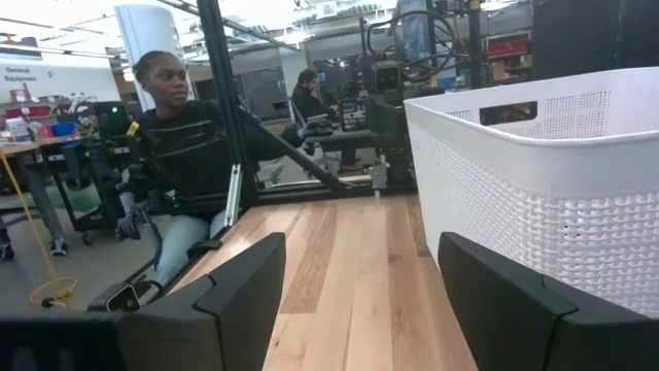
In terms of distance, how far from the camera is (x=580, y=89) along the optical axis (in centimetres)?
44.9

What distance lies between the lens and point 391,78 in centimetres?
59.7

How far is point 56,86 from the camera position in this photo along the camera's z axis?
14.394 ft

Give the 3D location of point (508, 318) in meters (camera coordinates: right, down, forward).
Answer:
(0.038, 0.028, 0.071)

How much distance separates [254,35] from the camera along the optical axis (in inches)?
184.65

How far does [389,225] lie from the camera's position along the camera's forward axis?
0.601 metres

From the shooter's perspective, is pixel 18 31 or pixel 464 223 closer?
pixel 464 223

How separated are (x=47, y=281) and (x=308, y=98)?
110.95 inches

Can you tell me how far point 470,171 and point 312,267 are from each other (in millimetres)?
327

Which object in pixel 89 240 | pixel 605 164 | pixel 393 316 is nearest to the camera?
pixel 605 164

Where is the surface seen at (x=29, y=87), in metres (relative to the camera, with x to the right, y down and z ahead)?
(-3.802, -1.273, 4.185)

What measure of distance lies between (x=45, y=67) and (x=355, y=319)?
18.692 ft

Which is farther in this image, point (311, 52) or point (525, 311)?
point (311, 52)

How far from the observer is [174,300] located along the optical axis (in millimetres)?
62

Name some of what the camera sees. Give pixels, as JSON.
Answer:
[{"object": "seated person", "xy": [181, 155]}]

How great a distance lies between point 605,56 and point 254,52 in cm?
399.5

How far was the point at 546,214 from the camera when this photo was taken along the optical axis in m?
0.150

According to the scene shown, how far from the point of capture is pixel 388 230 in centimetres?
58.3
